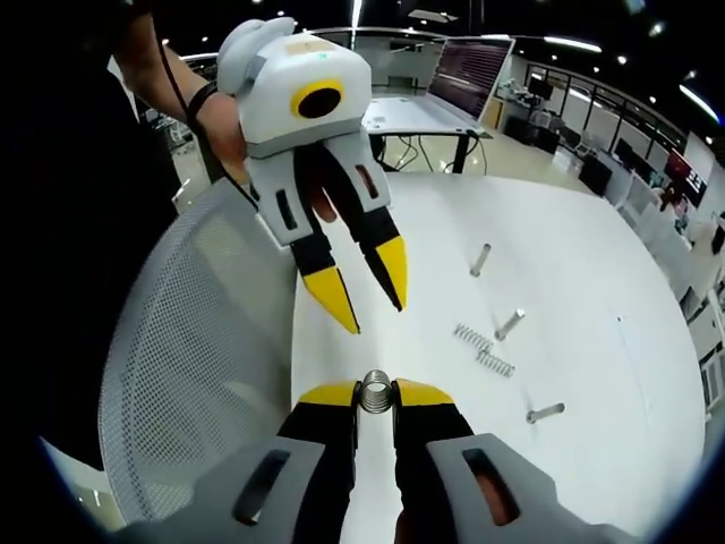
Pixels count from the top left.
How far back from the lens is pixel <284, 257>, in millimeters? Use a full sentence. The estimated depth of pixel <284, 257> from the camera is 345 mm.
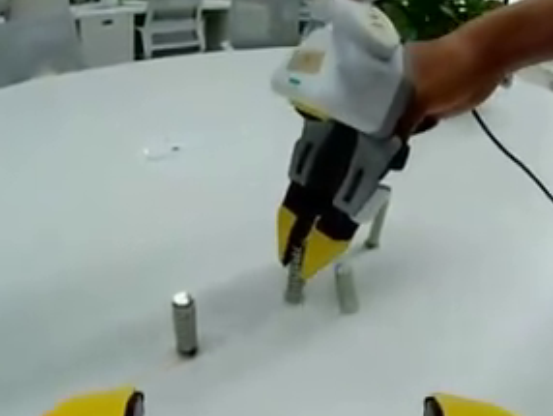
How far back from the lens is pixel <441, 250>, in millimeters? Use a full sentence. The estimated depth of pixel <441, 250> from the camera is 429 mm.
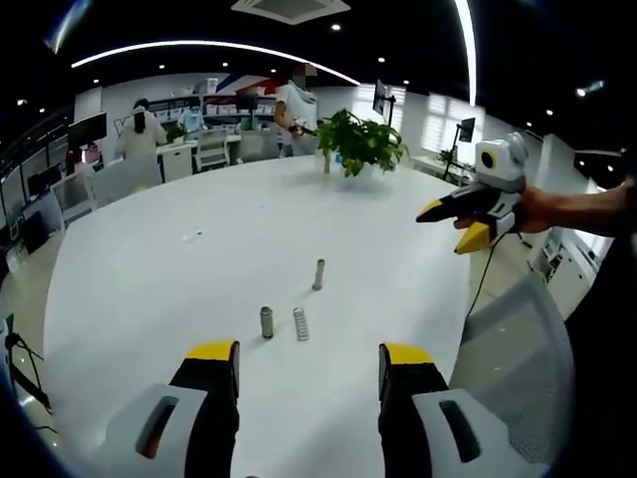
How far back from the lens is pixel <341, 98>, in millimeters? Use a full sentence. The estimated depth of pixel <341, 98> from the camera is 5101 mm.
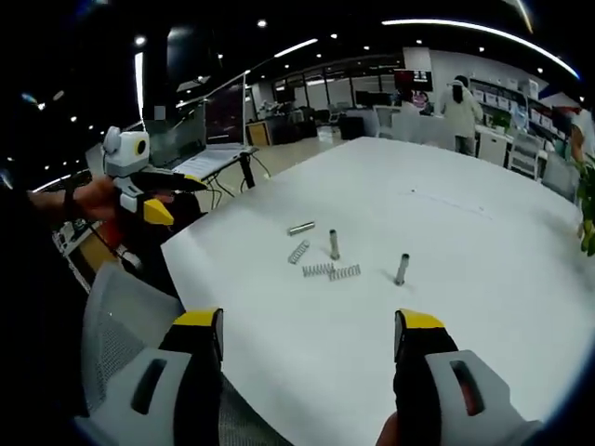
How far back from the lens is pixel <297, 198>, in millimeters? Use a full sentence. The estimated depth of pixel <297, 198> from the camera is 546 mm.
